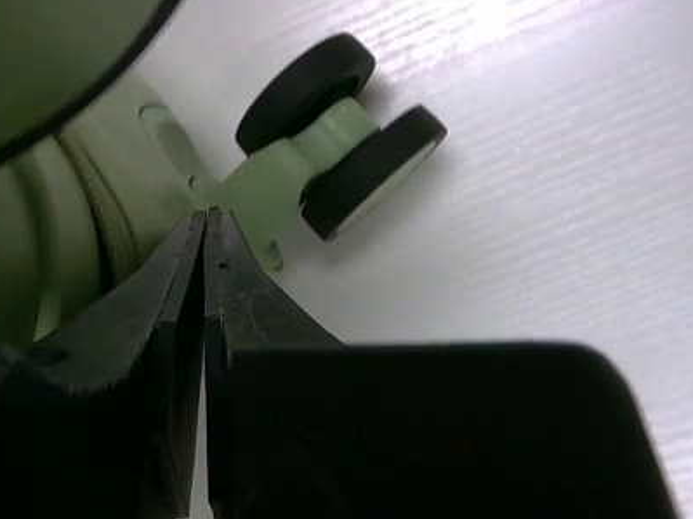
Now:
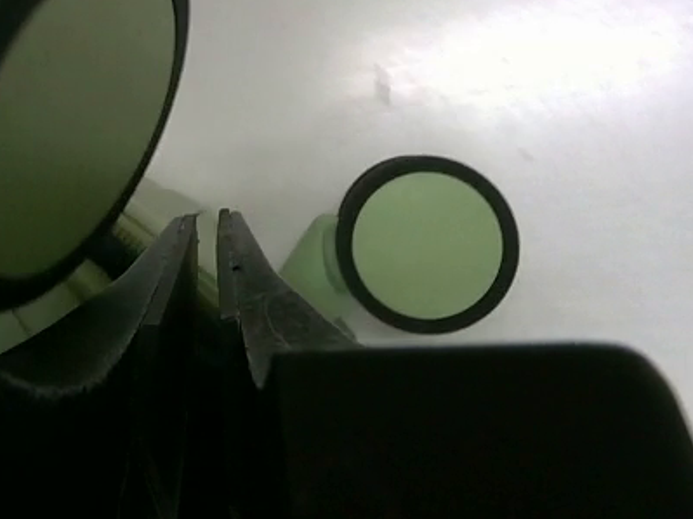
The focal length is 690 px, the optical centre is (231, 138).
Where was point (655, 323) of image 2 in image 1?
out of view
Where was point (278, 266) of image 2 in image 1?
on the gripper
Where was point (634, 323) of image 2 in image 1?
out of view
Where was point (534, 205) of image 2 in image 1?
out of view
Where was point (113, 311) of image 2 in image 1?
on the gripper
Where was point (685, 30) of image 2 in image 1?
out of view
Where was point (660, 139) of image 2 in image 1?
out of view
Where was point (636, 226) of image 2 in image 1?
out of view
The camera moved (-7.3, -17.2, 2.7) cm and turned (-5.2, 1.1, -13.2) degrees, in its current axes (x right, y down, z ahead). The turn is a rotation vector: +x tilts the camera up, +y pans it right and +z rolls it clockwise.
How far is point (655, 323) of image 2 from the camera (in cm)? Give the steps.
Match in image 1: out of view, so can't triangulate
Depth ≈ 23.4 cm
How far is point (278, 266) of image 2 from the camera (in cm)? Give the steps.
Match in image 1: it moves with the camera, so can't triangulate
Depth ≈ 10.9 cm
